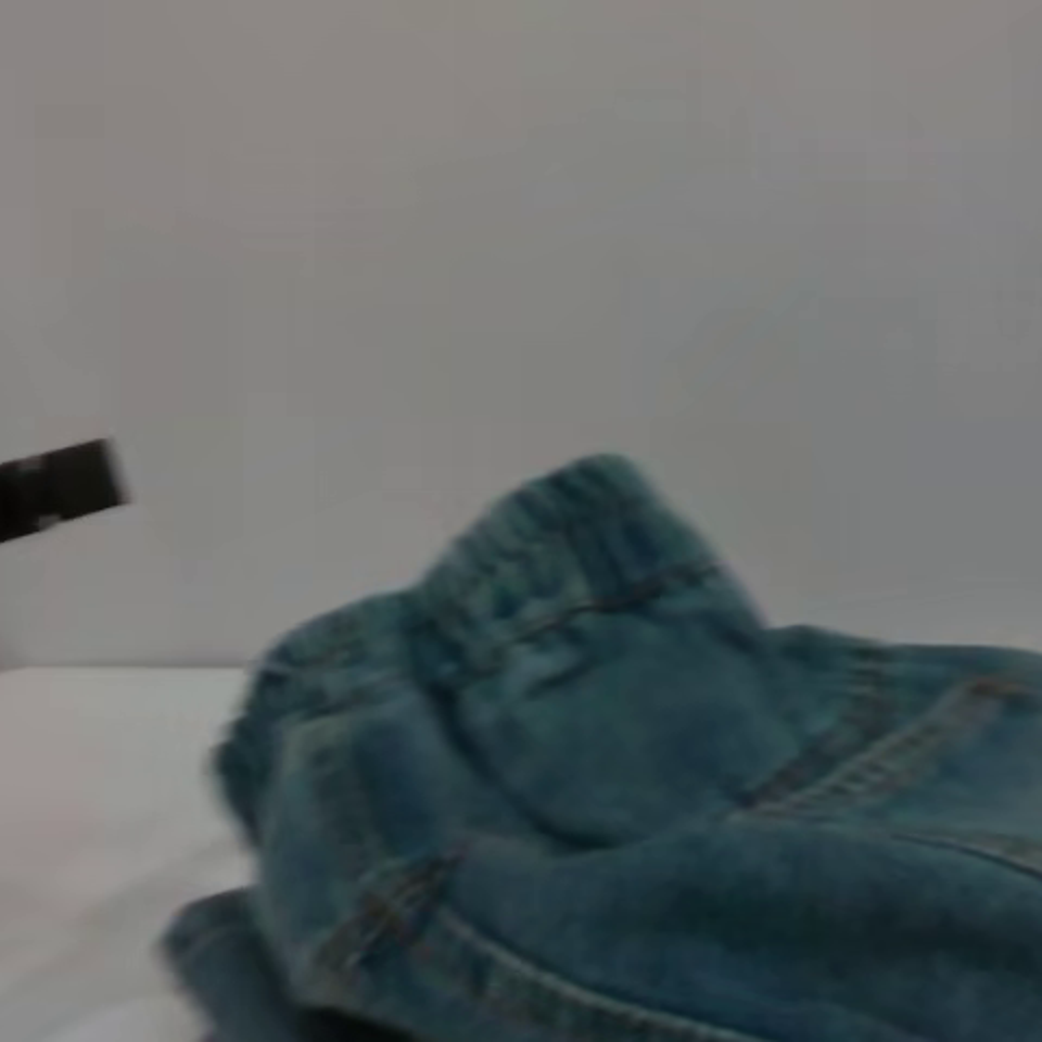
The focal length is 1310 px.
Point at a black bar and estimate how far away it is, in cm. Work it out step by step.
Position in the image: (42, 496)
Edges: (26, 459), (47, 528)
Size in pixels = √((47 − 26)² + (528 − 459)²) = 72 px
True size ≈ 1.7 cm
Depth = focal length × true size / size in pixels = 1310 × 1.7 / 72 = 30.9 cm
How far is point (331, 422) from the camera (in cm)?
56.1
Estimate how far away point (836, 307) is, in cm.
42.9
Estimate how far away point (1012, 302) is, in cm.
40.1
